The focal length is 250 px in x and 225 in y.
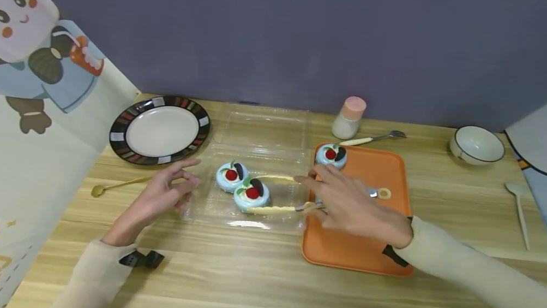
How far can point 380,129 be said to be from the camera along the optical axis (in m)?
0.640

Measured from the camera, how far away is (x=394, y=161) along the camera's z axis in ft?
1.933

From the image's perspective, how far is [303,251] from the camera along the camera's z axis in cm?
48.2

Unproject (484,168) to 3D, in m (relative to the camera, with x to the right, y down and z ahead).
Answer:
(0.522, 0.039, 0.600)

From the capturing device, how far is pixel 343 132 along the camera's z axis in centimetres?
61.2

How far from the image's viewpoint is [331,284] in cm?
44.8

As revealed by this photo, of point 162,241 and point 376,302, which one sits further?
point 162,241

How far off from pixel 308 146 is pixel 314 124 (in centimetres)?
7.3

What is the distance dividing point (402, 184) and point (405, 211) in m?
0.069

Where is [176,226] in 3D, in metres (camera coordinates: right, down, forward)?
(-0.190, 0.158, 0.510)

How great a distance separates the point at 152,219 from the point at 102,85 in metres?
0.379

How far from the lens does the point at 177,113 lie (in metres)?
0.627

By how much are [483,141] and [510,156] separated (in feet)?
0.305

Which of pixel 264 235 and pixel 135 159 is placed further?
pixel 135 159

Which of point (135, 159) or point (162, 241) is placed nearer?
point (162, 241)

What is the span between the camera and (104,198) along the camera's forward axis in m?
0.540

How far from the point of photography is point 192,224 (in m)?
0.512

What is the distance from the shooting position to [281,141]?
62.7cm

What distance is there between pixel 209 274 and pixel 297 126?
0.407 m

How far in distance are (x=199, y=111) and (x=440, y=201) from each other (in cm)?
61.2

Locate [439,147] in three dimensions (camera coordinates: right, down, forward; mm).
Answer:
(430, -19, 635)
